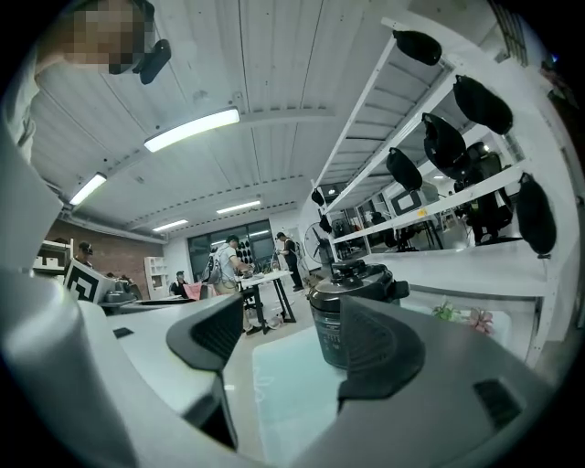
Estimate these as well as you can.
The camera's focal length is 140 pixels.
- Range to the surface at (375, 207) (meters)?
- 5.789 meters
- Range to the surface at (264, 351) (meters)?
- 0.434 meters
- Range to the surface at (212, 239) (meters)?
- 4.586 meters
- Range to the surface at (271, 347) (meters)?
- 0.452 meters
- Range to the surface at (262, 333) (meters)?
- 1.678 meters
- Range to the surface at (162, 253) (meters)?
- 4.241 meters
